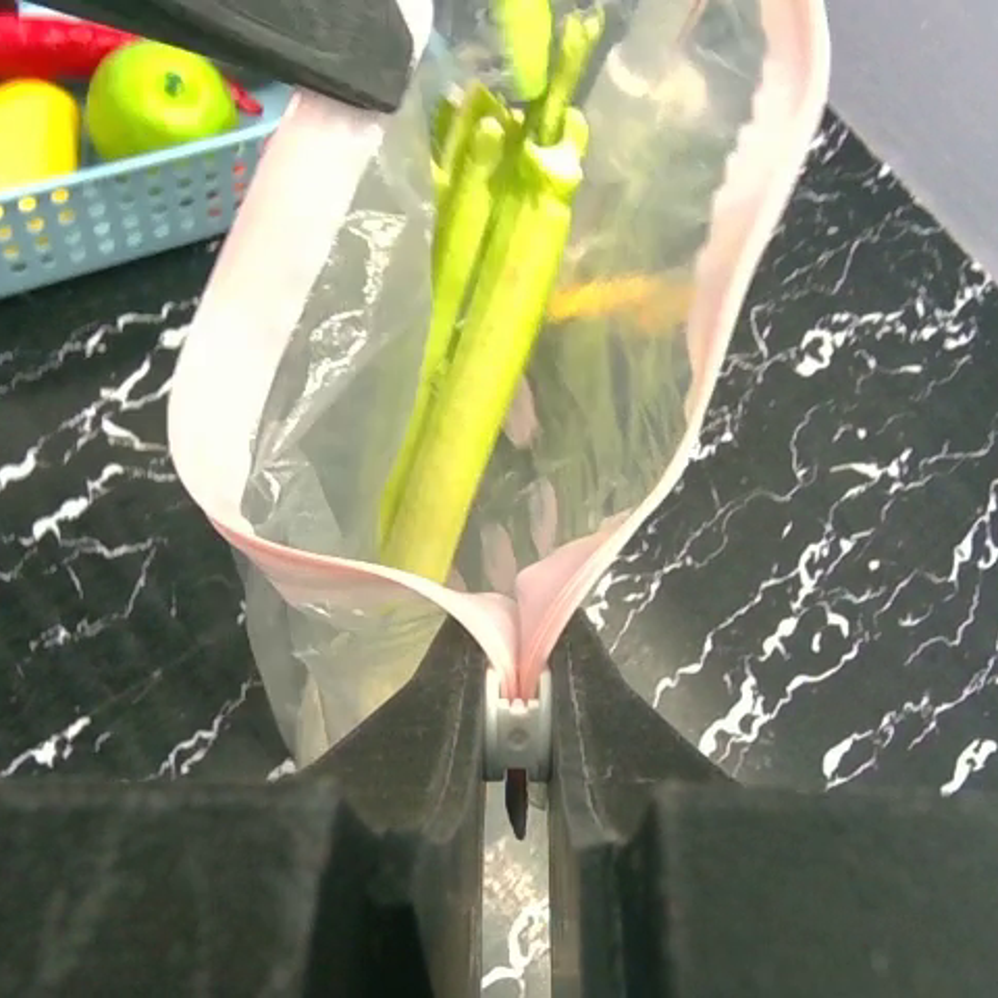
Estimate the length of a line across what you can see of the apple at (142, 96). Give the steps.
Actual span ≈ 7.3 cm
Opposite edges: (84, 113), (220, 76)
Span in pixels = √((220 − 84)² + (113 − 76)²) = 141 px
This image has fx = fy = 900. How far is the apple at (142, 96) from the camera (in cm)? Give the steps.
Depth = focal length × actual span / span in pixels = 900 × 7.3 / 141 = 46.6 cm
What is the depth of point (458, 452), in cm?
16.5
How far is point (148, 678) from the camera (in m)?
0.425
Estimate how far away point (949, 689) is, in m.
0.529
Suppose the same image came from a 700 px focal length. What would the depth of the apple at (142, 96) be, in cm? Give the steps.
Depth = focal length × actual span / span in pixels = 700 × 7.3 / 141 = 36.2 cm
